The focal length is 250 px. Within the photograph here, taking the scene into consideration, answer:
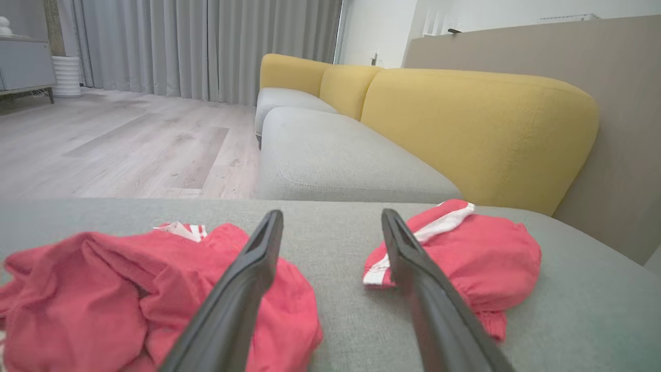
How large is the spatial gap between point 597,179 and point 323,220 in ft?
2.88

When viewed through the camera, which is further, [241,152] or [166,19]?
[166,19]

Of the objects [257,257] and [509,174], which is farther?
[509,174]

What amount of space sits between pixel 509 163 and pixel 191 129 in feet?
6.80

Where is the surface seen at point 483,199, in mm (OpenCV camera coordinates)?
(449, 5, 737)

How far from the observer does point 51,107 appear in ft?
6.10

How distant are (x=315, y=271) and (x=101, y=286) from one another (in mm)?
173

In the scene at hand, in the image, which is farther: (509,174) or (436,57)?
(436,57)

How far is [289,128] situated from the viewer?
950 millimetres

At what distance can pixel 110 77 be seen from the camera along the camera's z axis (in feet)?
9.05

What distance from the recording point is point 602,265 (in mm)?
394

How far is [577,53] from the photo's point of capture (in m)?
0.77

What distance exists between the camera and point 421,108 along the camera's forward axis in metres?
1.04

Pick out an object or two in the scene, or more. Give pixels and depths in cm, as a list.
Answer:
- folded garment (480, 253): 26.4 cm
- yellow backrest (480, 135): 75.2 cm
- crumpled garment (103, 289): 13.5 cm

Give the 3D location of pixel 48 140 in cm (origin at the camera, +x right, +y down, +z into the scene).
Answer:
(-157.5, -31.8, 132.7)

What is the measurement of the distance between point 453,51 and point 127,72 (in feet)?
11.11

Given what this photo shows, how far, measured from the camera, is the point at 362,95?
5.350 ft

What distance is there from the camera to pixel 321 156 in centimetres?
69.8
